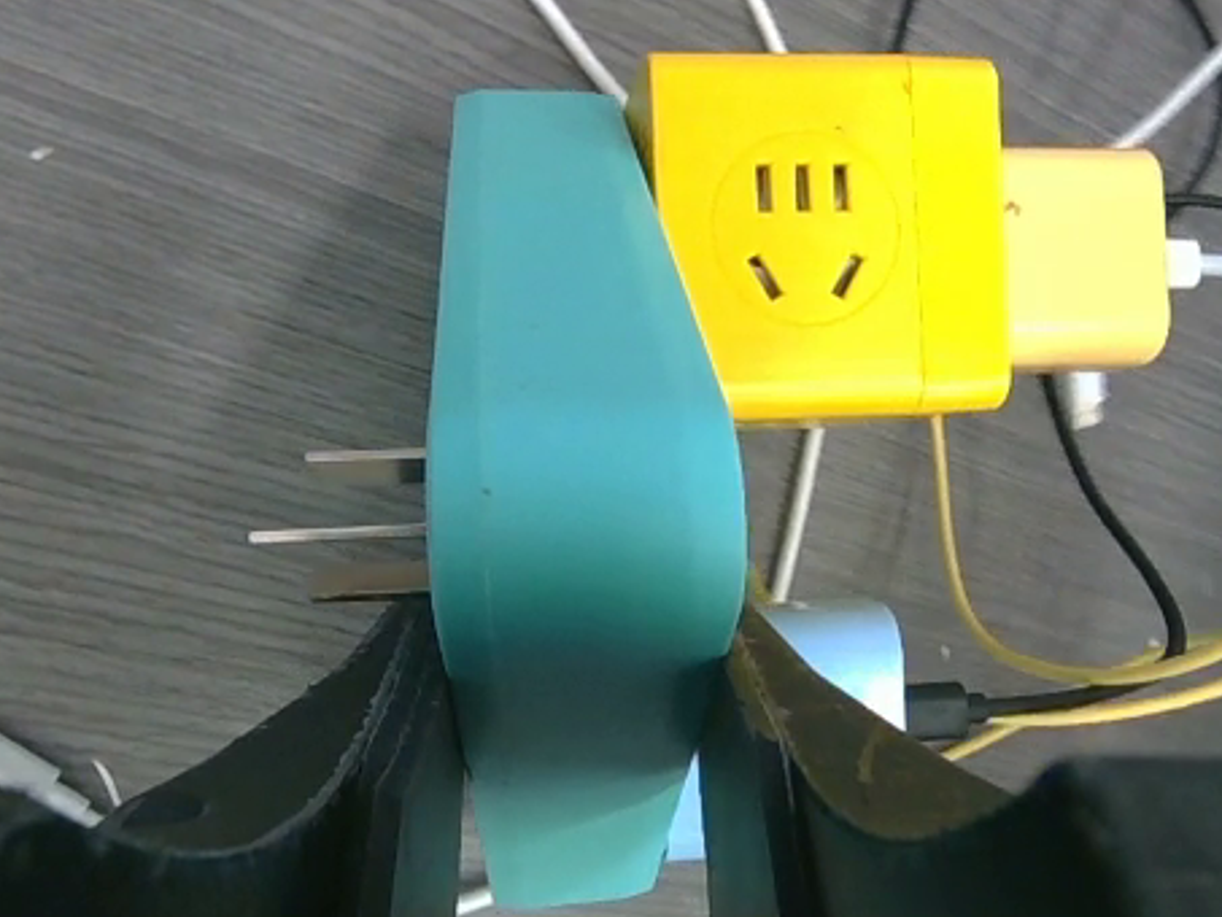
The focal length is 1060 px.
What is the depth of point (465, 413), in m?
0.110
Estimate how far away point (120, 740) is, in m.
0.198
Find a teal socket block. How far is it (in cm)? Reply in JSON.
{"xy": [584, 476], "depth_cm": 10.8}
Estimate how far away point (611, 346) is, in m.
0.120
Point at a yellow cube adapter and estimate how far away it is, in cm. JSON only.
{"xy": [824, 184], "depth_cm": 16.6}
